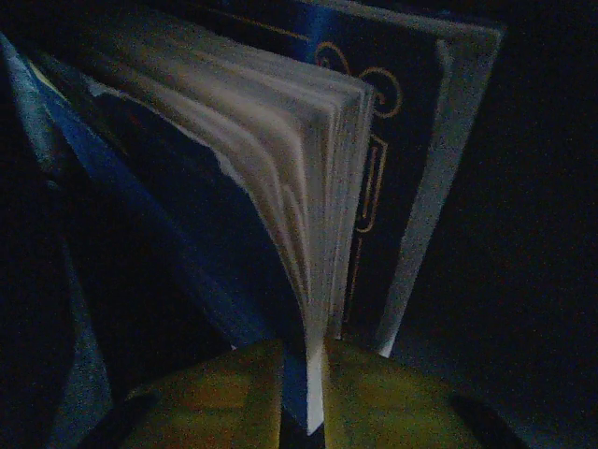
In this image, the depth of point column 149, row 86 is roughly 9.2 cm.
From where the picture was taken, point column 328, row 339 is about 8.9 cm away.
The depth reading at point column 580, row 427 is 9.0 cm.
